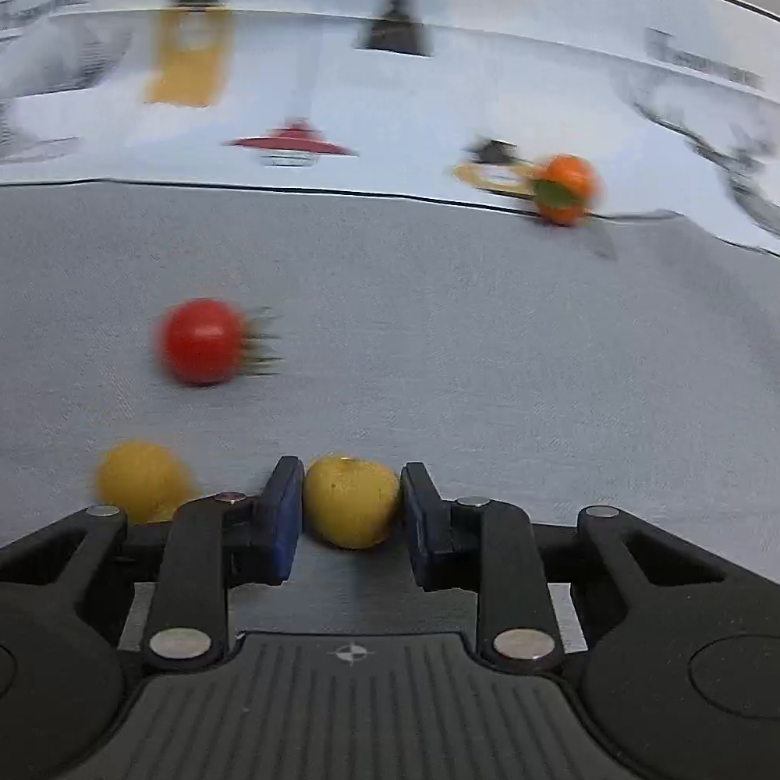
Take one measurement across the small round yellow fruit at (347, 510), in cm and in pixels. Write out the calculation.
Real span ≈ 2.2 cm
Edge pixels: (340, 548), (358, 458)
Span in pixels = √((358 - 340)² + (548 - 458)²) = 92 px
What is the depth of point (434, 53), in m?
0.44
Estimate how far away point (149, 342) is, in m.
0.21
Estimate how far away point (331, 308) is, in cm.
23.3
